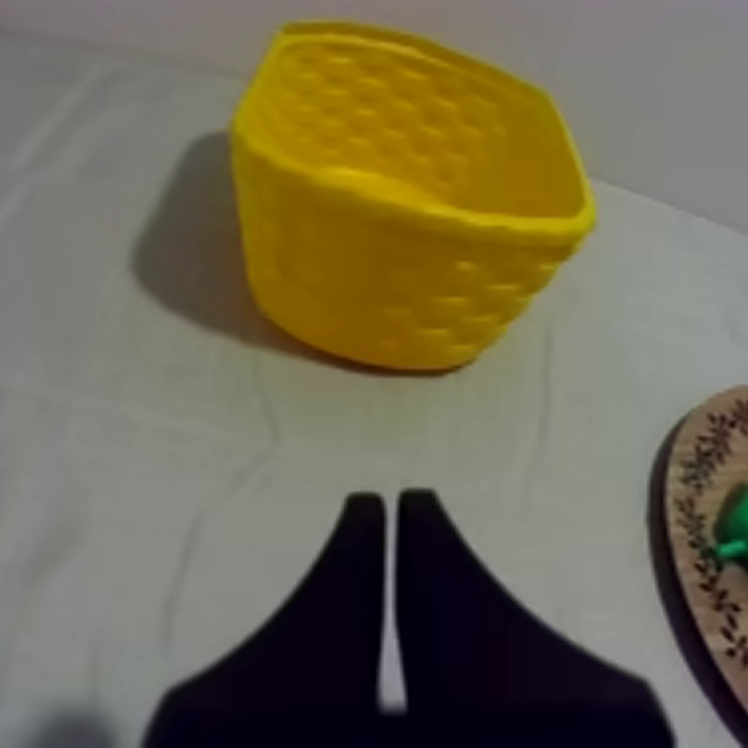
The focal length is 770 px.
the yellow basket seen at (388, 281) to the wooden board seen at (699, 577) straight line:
0.22 m
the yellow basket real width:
0.18 m
